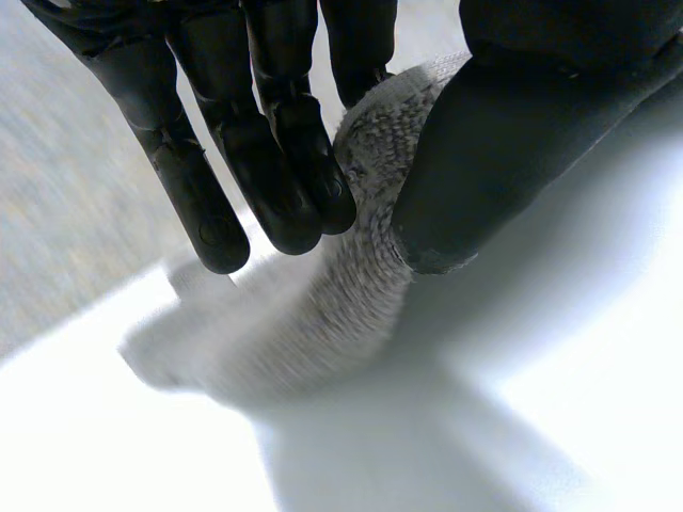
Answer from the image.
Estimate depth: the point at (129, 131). 21.7 inches
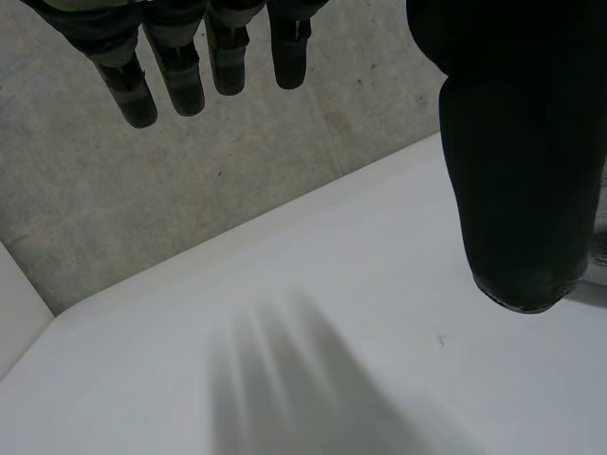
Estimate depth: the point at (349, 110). 27.7 inches
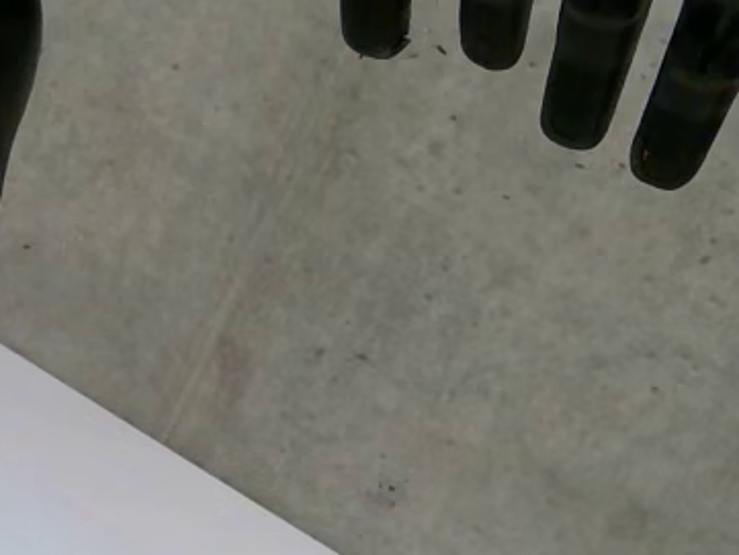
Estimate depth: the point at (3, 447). 23.7 inches
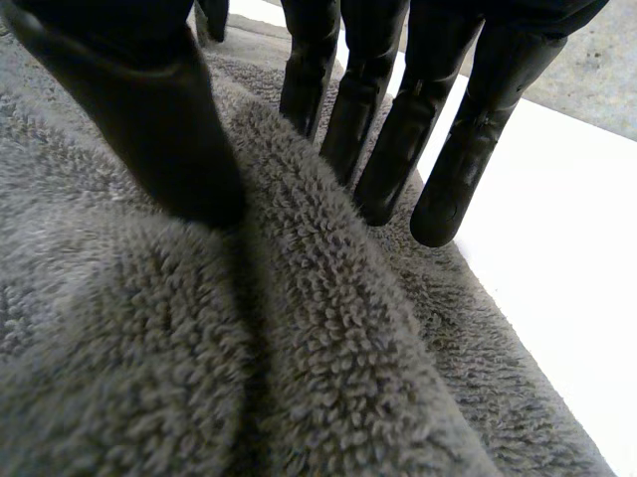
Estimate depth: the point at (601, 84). 19.9 inches
